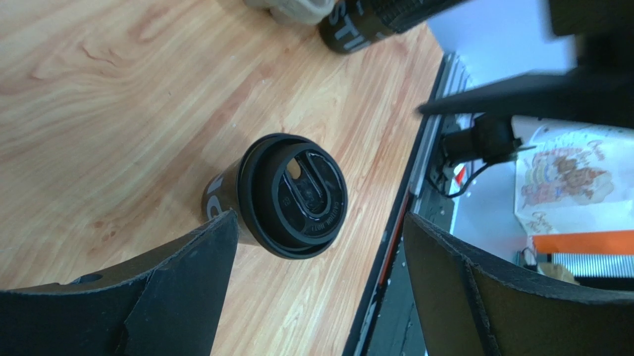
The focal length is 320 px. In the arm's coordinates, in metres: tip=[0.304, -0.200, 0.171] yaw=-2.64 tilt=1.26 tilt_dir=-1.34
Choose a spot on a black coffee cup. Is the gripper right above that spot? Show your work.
Black coffee cup: at (280, 186)
Where the gripper would land: (247, 234)
Gap right in the picture ≈ 0.013 m
Gap up in the picture ≈ 0.032 m
Picture right, in the arm's axes = (cos(yaw), sin(yaw)) = (cos(-2.64), sin(-2.64)) = (-0.877, -0.481)
Picture up, in the arm's axes = (-sin(yaw), cos(yaw)) = (0.481, -0.877)
Move = gap right × picture right + gap up × picture up = 0.013 × (-0.877, -0.481) + 0.032 × (0.481, -0.877) = (0.004, -0.034) m
New position = tip + move = (0.304, -0.200) + (0.004, -0.034) = (0.308, -0.234) m
Distance to move = √(0.004² + (-0.034)²) = 0.034 m
Lined up (within 0.02 m)? 0.034 ≥ 0.02, so no
